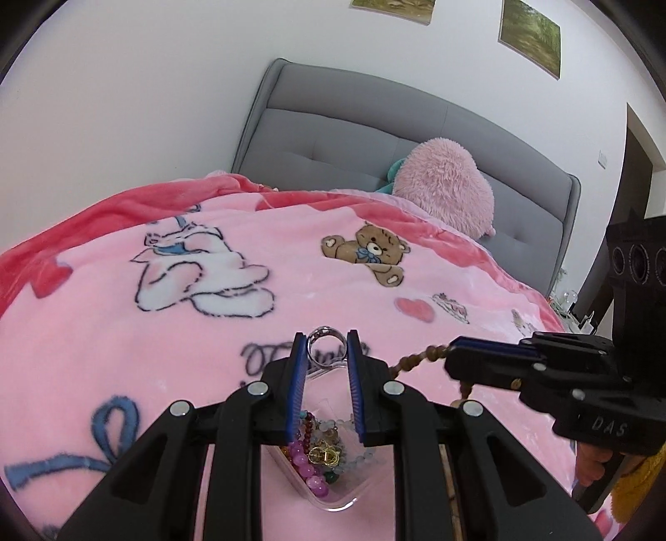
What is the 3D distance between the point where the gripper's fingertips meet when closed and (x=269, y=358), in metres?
0.15

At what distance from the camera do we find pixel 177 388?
7.34 inches

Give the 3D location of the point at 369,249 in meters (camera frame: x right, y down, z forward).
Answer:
(0.090, -0.070, 0.578)

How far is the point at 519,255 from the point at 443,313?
730 millimetres

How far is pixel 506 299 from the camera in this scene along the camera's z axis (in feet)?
1.93

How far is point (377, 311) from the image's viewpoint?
390 mm

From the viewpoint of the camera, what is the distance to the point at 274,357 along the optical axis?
0.848 ft

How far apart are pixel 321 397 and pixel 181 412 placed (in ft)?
0.65

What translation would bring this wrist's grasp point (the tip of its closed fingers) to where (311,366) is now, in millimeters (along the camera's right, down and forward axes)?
(-19, 60, 138)

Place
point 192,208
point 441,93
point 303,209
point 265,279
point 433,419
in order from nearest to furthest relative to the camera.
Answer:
point 433,419
point 265,279
point 192,208
point 303,209
point 441,93

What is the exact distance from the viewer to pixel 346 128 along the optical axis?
34.27 inches

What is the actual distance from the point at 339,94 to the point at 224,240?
841 mm

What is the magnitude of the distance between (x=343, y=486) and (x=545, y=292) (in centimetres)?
122.2

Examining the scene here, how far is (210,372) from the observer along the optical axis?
0.21 metres

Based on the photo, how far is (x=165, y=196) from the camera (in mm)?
450

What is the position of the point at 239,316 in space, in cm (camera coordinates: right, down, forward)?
(-10.4, 4.2, 28.1)

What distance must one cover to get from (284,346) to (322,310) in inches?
3.75

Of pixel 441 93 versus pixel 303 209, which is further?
pixel 441 93

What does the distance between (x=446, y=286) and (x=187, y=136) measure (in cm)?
88.4

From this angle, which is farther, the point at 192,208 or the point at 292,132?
the point at 292,132

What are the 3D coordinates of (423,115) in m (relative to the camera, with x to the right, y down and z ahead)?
(0.372, -0.647, 0.809)

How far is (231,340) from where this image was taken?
0.824 ft

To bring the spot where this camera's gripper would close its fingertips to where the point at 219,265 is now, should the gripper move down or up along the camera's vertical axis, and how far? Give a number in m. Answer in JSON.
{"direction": "up", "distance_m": 0.055}

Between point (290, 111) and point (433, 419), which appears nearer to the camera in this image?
point (433, 419)

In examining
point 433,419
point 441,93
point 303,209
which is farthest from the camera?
point 441,93

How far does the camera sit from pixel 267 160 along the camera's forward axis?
933mm

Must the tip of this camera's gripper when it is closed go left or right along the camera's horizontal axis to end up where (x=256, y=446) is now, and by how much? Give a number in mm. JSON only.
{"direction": "left", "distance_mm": 21}
